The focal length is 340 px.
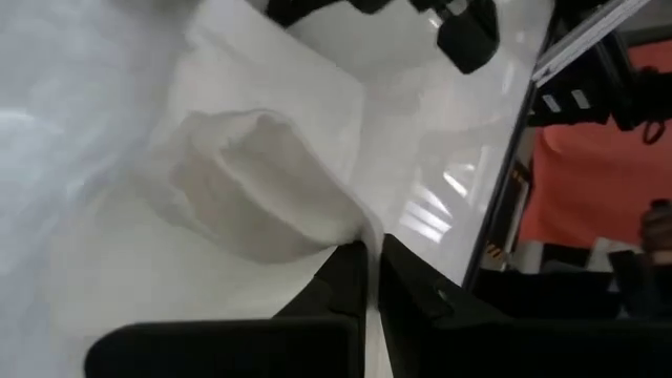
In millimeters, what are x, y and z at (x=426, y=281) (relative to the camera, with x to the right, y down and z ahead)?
(19, 19, 72)

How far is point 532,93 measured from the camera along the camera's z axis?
40.6 centimetres

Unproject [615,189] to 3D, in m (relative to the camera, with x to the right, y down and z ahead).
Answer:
(1.581, -0.016, 1.919)

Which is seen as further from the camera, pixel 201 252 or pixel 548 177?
pixel 548 177

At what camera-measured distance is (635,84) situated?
0.523 m

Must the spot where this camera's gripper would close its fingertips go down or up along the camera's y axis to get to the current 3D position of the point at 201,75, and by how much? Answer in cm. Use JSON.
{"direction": "up", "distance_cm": 8.6}

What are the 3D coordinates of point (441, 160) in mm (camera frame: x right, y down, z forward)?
(97, -30, 322)

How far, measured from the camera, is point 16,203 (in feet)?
0.496

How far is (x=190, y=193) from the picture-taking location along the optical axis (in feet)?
0.615

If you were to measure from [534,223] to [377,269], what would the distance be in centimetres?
261.1

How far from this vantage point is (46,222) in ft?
0.517

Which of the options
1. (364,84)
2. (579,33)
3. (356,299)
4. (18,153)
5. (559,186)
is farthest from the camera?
(559,186)

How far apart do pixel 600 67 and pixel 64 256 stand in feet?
2.091

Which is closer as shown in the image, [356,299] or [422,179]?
[356,299]

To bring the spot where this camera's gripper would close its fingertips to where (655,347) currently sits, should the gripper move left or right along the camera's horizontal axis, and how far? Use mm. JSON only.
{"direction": "right", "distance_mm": 23}

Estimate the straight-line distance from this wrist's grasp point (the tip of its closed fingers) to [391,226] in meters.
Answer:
0.182

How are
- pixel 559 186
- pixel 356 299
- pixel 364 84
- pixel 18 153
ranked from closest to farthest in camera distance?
pixel 356 299, pixel 18 153, pixel 364 84, pixel 559 186

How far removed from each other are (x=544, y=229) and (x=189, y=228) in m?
2.539

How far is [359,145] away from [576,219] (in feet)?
7.659

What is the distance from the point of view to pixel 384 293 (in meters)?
0.087

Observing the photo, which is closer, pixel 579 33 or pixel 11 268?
pixel 11 268

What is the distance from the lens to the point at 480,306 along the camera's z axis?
0.204 ft

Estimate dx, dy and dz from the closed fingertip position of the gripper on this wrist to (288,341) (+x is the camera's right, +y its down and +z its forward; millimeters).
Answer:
(-15, -4, -74)

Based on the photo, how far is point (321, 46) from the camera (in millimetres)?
240

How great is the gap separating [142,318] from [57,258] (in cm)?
5.1

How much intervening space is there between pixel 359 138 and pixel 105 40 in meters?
0.166

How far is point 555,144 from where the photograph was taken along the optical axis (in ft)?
7.343
